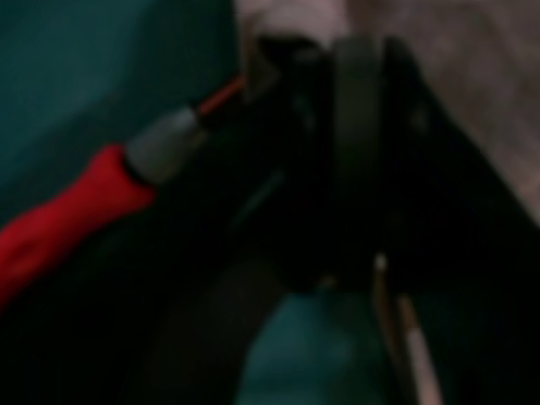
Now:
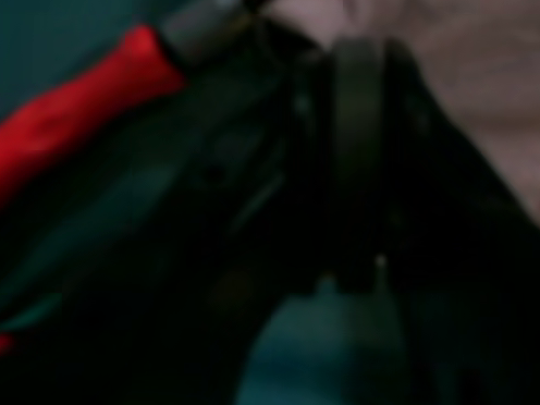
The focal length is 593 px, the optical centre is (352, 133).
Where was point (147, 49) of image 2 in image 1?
[114, 169]
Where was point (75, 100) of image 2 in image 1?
[50, 221]
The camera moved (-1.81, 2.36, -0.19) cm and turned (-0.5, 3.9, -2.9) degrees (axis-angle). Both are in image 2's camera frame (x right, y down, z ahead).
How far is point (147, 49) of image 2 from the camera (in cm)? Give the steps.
Match in image 1: (114, 169)
Lens distortion: small
Without the rotation = (114, 169) rotated by (0.5, -3.9, 2.9) degrees = (64, 151)
Disparity in y = 151 - 49 = 102 px
Pixels from centre = 151 - 133 = 18 px
Depth = (focal length × move down - pixels from centre × move ahead) / disparity = (593 × 2.36 - 18 × (-0.19)) / 102 = (1399.48 - (-3.42)) / 102 = 1402.9 / 102 = 13.8 cm
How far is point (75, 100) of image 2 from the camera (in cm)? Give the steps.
Match in image 1: (50, 221)
Lens distortion: small
Without the rotation = (50, 221) rotated by (0.5, -3.9, 2.9) degrees = (-6, 202)
Disparity in y = 202 - 100 = 102 px
Pixels from centre = 202 - 133 = 69 px
Depth = (focal length × move down - pixels from centre × move ahead) / disparity = (593 × 2.36 - 69 × (-0.19)) / 102 = (1399.48 - (-13.11)) / 102 = 1412.59 / 102 = 13.8 cm
